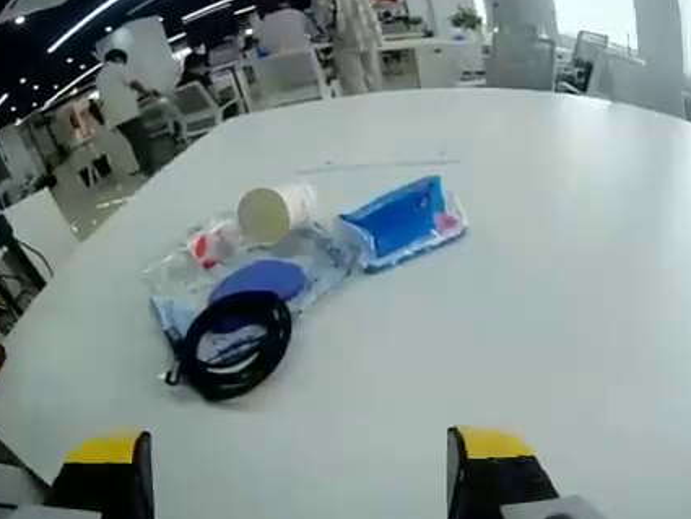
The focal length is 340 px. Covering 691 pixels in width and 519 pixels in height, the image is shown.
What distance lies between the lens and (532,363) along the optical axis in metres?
0.231

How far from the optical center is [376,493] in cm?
17.8

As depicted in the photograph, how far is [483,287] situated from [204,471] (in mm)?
283

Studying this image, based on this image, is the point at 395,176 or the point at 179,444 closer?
the point at 179,444

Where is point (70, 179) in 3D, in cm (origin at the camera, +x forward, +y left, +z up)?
(396.0, 414.8, 136.5)

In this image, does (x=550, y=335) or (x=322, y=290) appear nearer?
(x=550, y=335)

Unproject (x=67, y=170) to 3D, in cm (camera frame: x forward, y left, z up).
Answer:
(391.2, 420.2, 152.8)

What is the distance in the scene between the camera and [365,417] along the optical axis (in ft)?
0.734

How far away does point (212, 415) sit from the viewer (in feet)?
0.784

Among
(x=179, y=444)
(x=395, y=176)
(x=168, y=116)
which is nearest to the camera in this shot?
(x=179, y=444)

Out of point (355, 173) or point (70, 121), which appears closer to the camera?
point (355, 173)

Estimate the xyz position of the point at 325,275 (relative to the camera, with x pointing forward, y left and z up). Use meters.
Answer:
(0.336, 0.019, -0.016)

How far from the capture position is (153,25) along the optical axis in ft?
12.375

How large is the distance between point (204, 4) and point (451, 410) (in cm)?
591.8

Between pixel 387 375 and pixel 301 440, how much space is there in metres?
0.080

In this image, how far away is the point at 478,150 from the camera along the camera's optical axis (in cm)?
54.7

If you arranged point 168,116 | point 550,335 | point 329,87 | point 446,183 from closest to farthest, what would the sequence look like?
point 550,335
point 446,183
point 329,87
point 168,116

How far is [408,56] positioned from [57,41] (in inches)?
198.68

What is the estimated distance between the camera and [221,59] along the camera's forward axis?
3011mm

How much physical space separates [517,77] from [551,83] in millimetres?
247

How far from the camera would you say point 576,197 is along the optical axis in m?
0.396

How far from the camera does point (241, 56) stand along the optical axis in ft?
9.777

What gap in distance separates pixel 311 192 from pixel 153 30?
18.392 feet
